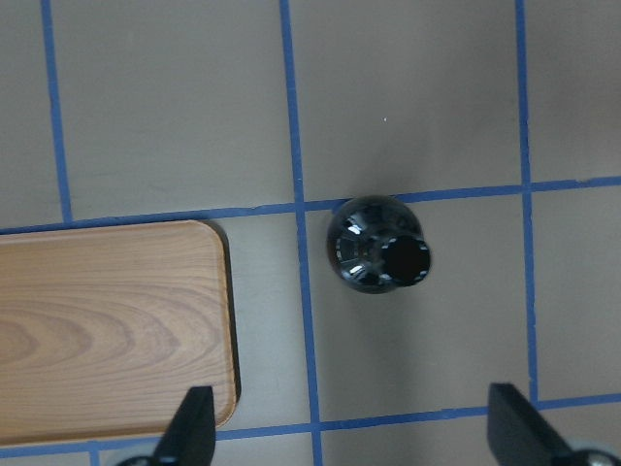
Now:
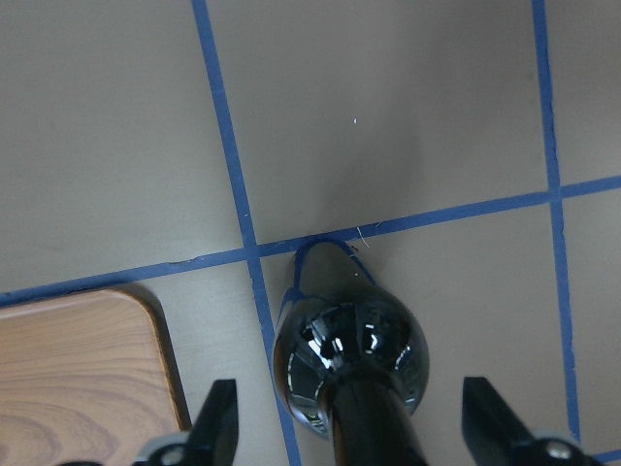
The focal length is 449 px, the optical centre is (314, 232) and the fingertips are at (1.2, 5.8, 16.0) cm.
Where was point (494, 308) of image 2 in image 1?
[476, 269]
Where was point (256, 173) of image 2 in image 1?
[310, 149]
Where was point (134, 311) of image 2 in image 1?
[209, 240]
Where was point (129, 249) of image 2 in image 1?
[210, 195]
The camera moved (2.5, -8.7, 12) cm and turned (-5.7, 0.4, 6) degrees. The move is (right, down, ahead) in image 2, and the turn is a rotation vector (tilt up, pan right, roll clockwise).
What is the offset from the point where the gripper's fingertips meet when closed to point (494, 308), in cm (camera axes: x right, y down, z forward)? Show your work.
In image 1: (476, 269)
Lens distortion: small
Without the rotation = (476, 269) rotated by (5.7, -0.4, -6) degrees = (473, 207)
Disparity in y = 207 - 308 = -101 px
Pixels from centre = 207 - 232 = -25 px
Depth = (focal length * move down - pixels from centre * move ahead) / disparity = (449 * (-8.7) - (-25) * 12) / (-101) = (-3906.3 - (-300)) / (-101) = -3606.3 / (-101) = 35.7 cm
Right of the camera = (x - centre x) * depth / focal length = (494 - 314) * 35.7 / 449 = 14.3 cm
Down from the camera = (y - centre y) * depth / focal length = (308 - 232) * 35.7 / 449 = 6.0 cm
Offset = (right, down, depth) - fingertips = (14.3, 6.0, 35.7) - (1.2, 5.8, 16.0) = (13.1, 0.2, 19.7) cm
Would closing now pinch that exact spot? no
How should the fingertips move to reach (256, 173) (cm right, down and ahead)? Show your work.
In image 1: (310, 149)
Lens distortion: small
Without the rotation = (310, 149) rotated by (5.7, -0.4, -6) degrees = (295, 103)
Disparity in y = 103 - 173 = -70 px
Pixels from centre = 103 - 232 = -129 px
Depth = (focal length * move down - pixels from centre * move ahead) / disparity = (449 * (-8.7) - (-129) * 12) / (-70) = (-3906.3 - (-1548)) / (-70) = -2358.3 / (-70) = 33.7 cm
Right of the camera = (x - centre x) * depth / focal length = (256 - 314) * 33.7 / 449 = -4.4 cm
Down from the camera = (y - centre y) * depth / focal length = (173 - 232) * 33.7 / 449 = -4.4 cm
Offset = (right, down, depth) - fingertips = (-4.4, -4.4, 33.7) - (1.2, 5.8, 16.0) = (-5.6, -10.2, 17.7) cm
Would closing now pinch that exact spot? no
